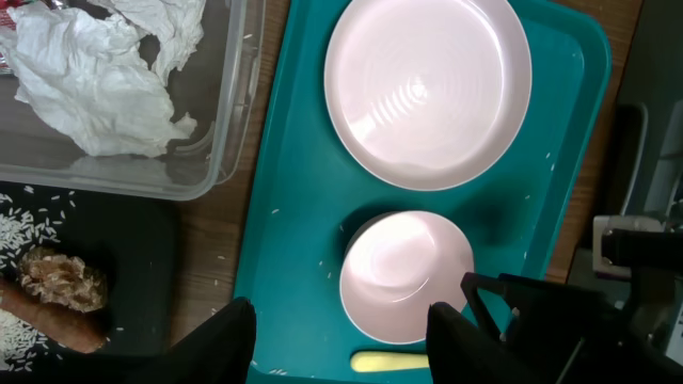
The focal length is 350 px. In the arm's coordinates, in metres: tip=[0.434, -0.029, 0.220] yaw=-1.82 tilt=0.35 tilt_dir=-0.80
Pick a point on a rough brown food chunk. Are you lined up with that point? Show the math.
Rough brown food chunk: at (58, 278)
Going straight down, the gripper lands at: (294, 191)
Gap right in the picture ≈ -0.187 m
Gap up in the picture ≈ -0.062 m
Picture right, in the arm's axes = (cos(yaw), sin(yaw)) = (cos(-1.82), sin(-1.82)) = (-0.247, -0.969)
Picture up, in the arm's axes = (-sin(yaw), cos(yaw)) = (0.969, -0.247)
Move = gap right * picture right + gap up * picture up = -0.187 * (-0.247, -0.969) + (-0.062) * (0.969, -0.247) = (-0.014, 0.197) m
New position = tip + move = (0.434, -0.029) + (-0.014, 0.197) = (0.420, 0.168) m
Distance to move = sqrt((-0.014)^2 + 0.197^2) = 0.197 m
Lined up (within 0.02 m)? 0.197 >= 0.02, so no
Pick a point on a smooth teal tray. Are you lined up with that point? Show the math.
Smooth teal tray: at (318, 196)
Going straight down, the gripper lands at: (294, 191)
Gap right in the picture ≈ 0.021 m
Gap up in the picture ≈ -0.005 m
Picture right, in the arm's axes = (cos(yaw), sin(yaw)) = (cos(-1.82), sin(-1.82)) = (-0.247, -0.969)
Picture up, in the arm's axes = (-sin(yaw), cos(yaw)) = (0.969, -0.247)
Move = gap right * picture right + gap up * picture up = 0.021 * (-0.247, -0.969) + (-0.005) * (0.969, -0.247) = (-0.010, -0.019) m
New position = tip + move = (0.434, -0.029) + (-0.010, -0.019) = (0.424, -0.048) m
Distance to move = sqrt((-0.010)^2 + (-0.019)^2) = 0.021 m
Lined up (within 0.02 m)? 0.021 >= 0.02, so no
